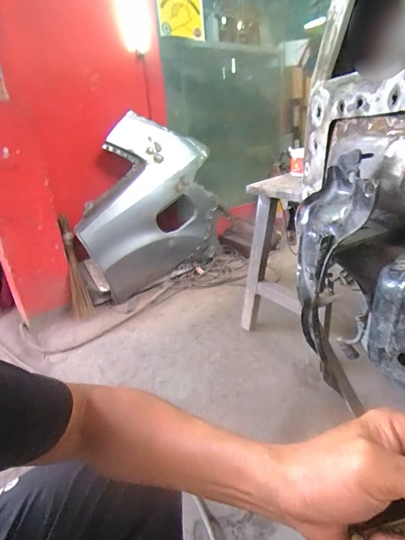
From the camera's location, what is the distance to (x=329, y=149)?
410 mm

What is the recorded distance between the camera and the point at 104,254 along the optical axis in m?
1.627

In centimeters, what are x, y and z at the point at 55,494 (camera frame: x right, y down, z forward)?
(-18.0, 27.5, 39.7)

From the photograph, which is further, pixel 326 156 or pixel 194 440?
pixel 326 156

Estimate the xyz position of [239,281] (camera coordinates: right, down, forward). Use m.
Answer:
(0.194, 0.060, 1.690)

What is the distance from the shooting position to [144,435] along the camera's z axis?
0.994ft

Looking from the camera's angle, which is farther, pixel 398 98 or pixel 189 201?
pixel 189 201

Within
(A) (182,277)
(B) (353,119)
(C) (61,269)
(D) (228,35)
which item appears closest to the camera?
(B) (353,119)

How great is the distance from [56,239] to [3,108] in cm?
54.7

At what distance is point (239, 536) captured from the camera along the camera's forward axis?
71.2 centimetres

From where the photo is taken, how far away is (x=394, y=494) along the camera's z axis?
0.590ft

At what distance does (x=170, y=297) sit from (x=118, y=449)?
53.18 inches

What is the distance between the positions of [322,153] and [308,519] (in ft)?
1.283

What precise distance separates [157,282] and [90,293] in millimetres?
347

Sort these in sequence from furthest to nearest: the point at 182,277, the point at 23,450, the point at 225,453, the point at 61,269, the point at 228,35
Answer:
the point at 228,35, the point at 182,277, the point at 61,269, the point at 23,450, the point at 225,453

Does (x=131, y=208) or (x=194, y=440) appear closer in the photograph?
(x=194, y=440)

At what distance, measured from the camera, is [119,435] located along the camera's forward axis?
31.7cm

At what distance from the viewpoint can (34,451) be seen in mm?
293

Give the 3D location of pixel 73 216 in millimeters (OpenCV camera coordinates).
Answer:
(-713, -297, 1787)

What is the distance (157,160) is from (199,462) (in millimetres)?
1574

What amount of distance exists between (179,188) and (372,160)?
1.355 m

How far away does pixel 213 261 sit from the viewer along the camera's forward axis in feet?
6.318

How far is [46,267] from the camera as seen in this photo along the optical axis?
150.8cm
